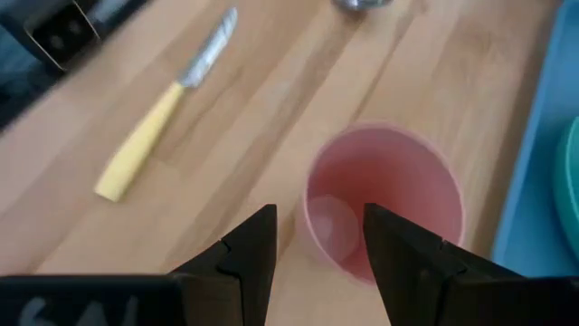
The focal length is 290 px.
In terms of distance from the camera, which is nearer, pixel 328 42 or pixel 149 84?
pixel 149 84

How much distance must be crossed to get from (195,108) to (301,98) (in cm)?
9.6

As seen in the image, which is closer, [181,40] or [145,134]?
[145,134]

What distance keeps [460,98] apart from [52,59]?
0.37 metres

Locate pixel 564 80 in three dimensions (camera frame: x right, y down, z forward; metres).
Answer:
(0.313, -0.097, 0.333)

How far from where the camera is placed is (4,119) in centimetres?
22.6

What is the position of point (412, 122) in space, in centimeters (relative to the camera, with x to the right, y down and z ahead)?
(11.8, -4.1, 28.5)

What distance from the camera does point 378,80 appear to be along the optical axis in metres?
0.29

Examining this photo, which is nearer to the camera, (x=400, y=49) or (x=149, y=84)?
(x=149, y=84)

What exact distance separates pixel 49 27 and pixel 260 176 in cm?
18.9

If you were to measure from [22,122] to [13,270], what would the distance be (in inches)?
4.39

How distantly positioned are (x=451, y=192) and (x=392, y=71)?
0.625 ft

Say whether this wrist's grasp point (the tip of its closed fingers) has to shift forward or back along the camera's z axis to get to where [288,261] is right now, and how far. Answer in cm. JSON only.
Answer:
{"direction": "forward", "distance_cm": 11.5}

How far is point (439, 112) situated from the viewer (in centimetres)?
29.4

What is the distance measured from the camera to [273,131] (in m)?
0.26

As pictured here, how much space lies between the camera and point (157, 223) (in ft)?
0.72

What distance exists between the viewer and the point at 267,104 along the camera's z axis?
0.27m

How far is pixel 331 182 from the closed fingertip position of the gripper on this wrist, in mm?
116

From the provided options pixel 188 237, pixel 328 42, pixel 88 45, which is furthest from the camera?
pixel 328 42

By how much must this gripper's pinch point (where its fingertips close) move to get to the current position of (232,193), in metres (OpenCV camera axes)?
(-0.057, 0.004, 0.126)

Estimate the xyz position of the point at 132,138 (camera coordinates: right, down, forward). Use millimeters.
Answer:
(-122, -21, 225)

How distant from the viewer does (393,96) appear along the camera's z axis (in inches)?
11.46

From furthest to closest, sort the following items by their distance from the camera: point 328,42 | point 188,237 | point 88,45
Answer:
1. point 328,42
2. point 88,45
3. point 188,237

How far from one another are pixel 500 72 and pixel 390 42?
13.2 centimetres

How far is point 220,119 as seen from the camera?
25.5 cm

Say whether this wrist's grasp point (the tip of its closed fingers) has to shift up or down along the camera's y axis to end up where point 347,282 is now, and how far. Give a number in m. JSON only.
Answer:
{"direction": "down", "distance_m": 0.072}

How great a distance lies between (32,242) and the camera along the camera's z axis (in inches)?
7.89
